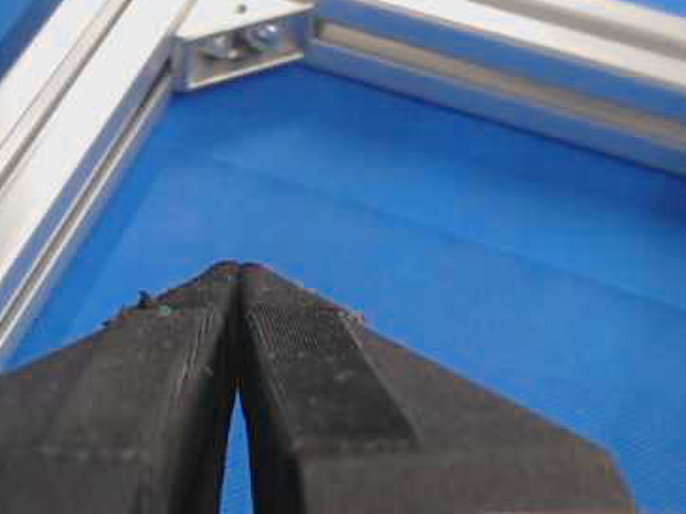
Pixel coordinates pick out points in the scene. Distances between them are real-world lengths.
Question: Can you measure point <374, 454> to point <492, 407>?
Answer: 14 mm

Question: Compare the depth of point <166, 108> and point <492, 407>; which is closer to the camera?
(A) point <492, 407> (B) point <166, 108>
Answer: A

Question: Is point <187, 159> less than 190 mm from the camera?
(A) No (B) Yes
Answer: A

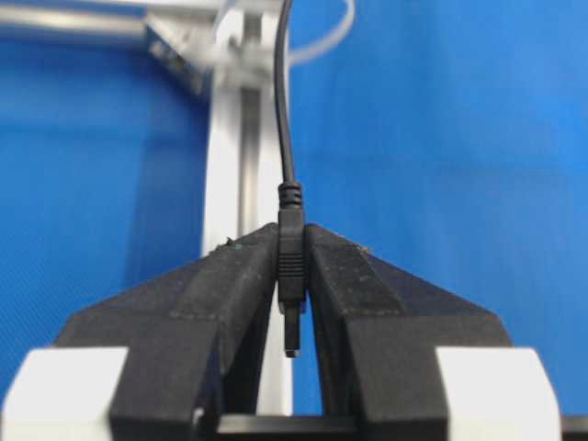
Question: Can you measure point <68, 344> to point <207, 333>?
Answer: 17 mm

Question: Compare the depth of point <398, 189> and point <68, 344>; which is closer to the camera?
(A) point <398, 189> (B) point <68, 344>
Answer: B

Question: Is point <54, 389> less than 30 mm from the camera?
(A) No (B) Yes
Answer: A

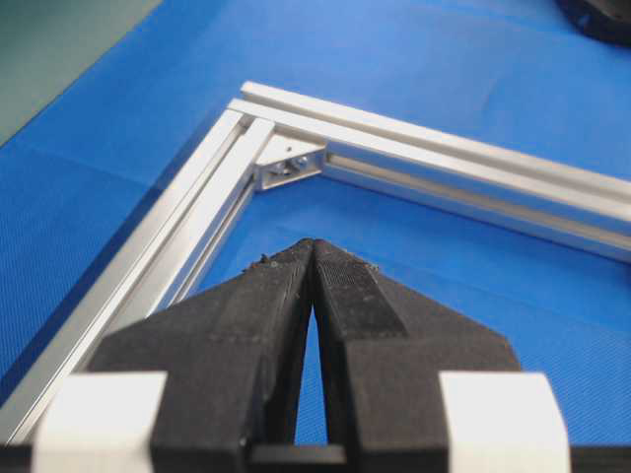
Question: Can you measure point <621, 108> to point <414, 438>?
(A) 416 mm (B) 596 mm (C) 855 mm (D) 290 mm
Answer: A

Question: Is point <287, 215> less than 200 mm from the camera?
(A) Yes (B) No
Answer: B

